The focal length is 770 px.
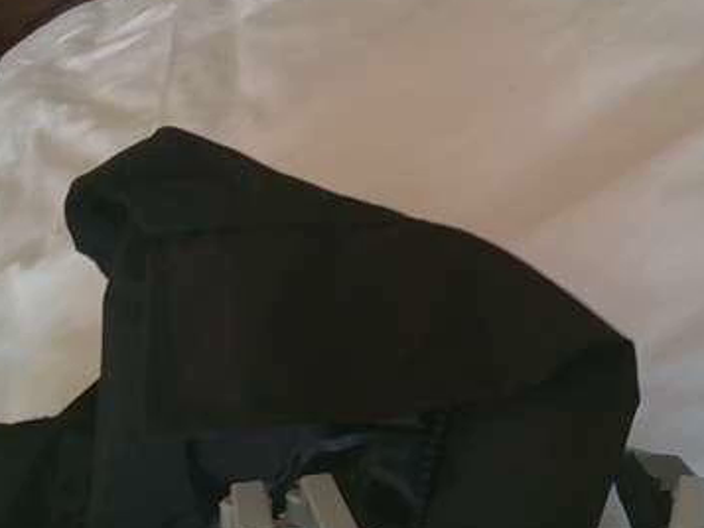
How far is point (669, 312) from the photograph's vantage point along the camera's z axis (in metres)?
0.29

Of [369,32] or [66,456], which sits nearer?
[66,456]

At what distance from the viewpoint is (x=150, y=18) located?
3.725 ft

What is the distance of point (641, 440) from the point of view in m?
0.26

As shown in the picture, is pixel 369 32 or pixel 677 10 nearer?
pixel 677 10

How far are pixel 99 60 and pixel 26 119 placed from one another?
0.13 m

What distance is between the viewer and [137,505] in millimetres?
259

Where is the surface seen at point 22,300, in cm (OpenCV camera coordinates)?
(-24.5, 2.8, 61.5)

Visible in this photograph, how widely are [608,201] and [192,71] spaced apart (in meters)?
0.59

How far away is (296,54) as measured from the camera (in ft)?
2.32

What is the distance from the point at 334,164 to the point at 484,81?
0.11m

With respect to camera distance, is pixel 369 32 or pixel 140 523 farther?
pixel 369 32

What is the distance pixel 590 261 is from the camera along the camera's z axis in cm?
33.4

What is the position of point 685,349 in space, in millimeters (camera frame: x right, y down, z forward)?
(125, 32, 277)

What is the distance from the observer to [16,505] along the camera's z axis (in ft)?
0.99

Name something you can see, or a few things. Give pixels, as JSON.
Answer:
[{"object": "black clothes", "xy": [324, 324]}]

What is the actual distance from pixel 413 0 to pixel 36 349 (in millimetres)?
397

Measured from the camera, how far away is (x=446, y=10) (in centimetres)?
59.3
